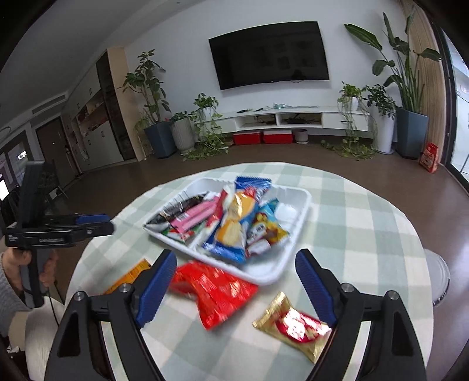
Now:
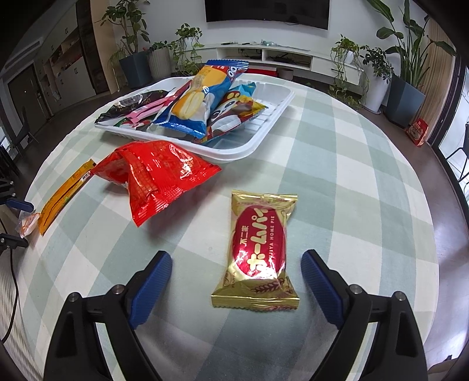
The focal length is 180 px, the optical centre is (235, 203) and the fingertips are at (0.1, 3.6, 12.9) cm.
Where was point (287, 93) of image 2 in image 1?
[305, 197]
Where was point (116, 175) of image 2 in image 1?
[180, 289]
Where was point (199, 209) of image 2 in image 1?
[244, 312]
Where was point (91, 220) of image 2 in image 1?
[159, 315]
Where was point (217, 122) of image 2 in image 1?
[252, 246]
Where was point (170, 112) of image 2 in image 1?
[215, 238]
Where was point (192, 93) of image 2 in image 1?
[231, 223]
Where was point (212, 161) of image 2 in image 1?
[252, 283]
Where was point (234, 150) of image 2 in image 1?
[268, 277]
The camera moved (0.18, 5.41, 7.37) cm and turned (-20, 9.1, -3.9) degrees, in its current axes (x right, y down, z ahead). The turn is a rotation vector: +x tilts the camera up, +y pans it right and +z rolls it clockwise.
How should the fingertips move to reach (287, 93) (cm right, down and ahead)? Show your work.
In image 1: (305, 197)
Lens distortion: too large to triangulate
Estimated depth ≈ 22.4 cm
Right of the camera ≈ 7.8 cm
Down from the camera ≈ -16.5 cm
Offset = (right, down, depth) - fingertips = (7.8, -16.5, 22.4) - (0.1, 3.6, 12.9) = (7.7, -20.1, 9.5) cm
Is that point where the fingertips would close? no
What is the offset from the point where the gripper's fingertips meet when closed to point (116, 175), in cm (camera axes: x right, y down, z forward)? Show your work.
In image 1: (180, 289)
Lens distortion: too large to triangulate
Estimated depth ≈ 13.6 cm
Right of the camera ≈ -10.8 cm
Down from the camera ≈ -2.5 cm
Offset = (right, down, depth) - fingertips = (-10.8, -2.5, 13.6) - (0.1, 3.6, 12.9) = (-10.9, -6.1, 0.7) cm
Is that point where the fingertips would close? no
